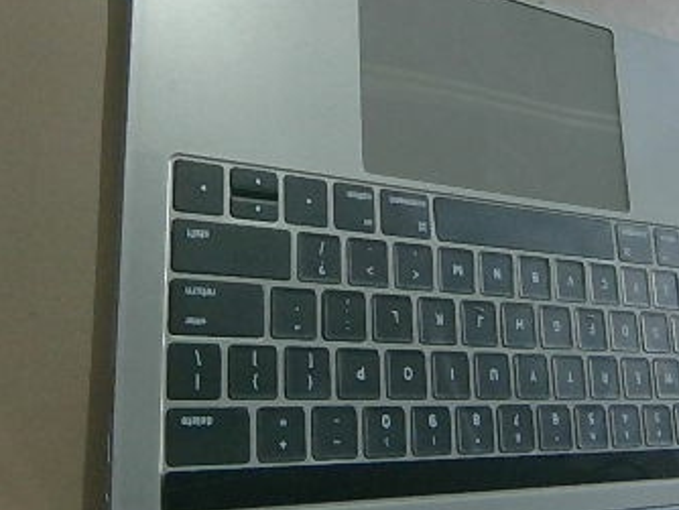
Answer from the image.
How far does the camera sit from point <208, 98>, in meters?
Maybe 0.303 meters.

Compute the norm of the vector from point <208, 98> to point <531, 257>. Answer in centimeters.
About 14.2 centimeters apart.

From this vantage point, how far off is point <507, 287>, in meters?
It's 0.356 meters away.

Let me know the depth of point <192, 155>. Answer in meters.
Looks like 0.297 meters.

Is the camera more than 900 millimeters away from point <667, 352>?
no

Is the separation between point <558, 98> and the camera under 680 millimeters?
yes

